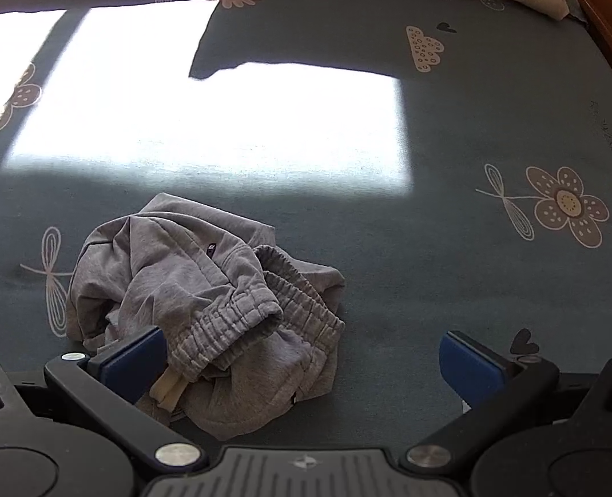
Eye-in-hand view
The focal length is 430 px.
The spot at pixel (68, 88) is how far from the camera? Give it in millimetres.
576 mm
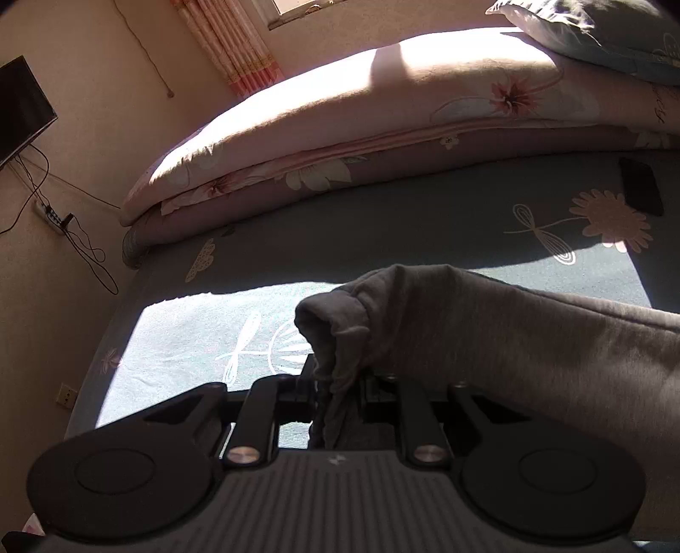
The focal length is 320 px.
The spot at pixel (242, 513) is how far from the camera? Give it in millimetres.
43 mm
